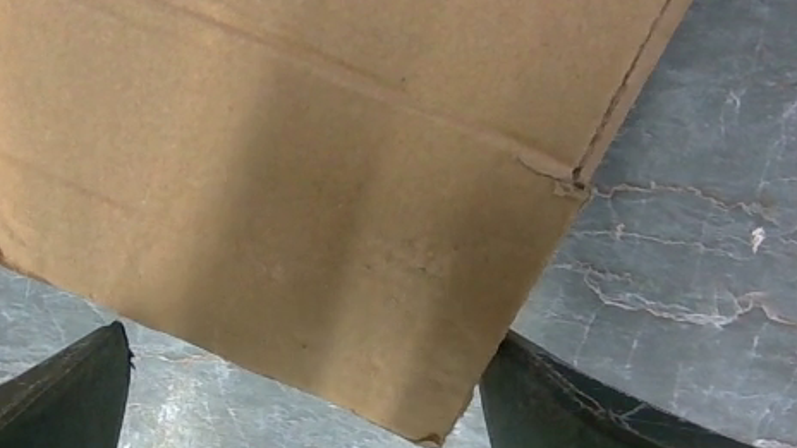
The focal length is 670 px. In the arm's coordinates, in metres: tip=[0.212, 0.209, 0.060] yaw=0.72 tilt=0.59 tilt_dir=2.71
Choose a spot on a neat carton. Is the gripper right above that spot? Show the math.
Neat carton: pixel (287, 105)
Going straight down, the gripper lands at: (300, 342)
Gap right in the picture: about 0.003 m
Gap up in the picture: about 0.053 m
Picture right, in the arm's axes = (cos(yaw), sin(yaw)) = (cos(0.72), sin(0.72)) = (0.752, 0.659)
Picture up, in the arm's axes = (-sin(yaw), cos(yaw)) = (-0.659, 0.752)
Move = gap right * picture right + gap up * picture up = 0.003 * (0.752, 0.659) + 0.053 * (-0.659, 0.752) = (-0.033, 0.042) m
Goal = tip + move = (0.212, 0.209) + (-0.033, 0.042) = (0.179, 0.251) m
Length of the move = sqrt((-0.033)^2 + 0.042^2) = 0.053 m
Lined up (within 0.02 m)? 0.053 >= 0.02, so no
